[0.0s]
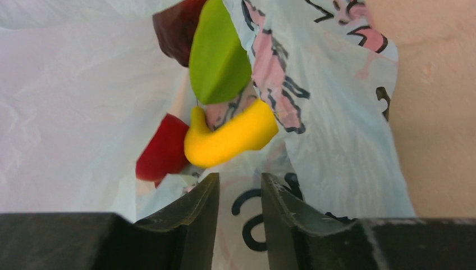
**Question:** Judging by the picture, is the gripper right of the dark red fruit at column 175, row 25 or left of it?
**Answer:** right

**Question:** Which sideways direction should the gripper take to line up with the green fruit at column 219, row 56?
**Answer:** left

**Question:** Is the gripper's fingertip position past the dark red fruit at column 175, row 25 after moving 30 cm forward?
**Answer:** yes

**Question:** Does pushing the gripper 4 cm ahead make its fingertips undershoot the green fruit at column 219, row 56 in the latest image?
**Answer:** yes

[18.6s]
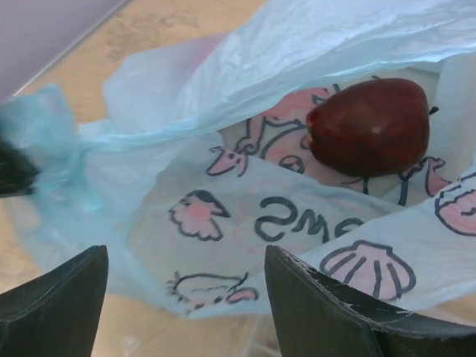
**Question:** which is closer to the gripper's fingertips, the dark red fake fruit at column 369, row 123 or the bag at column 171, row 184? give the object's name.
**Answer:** the bag

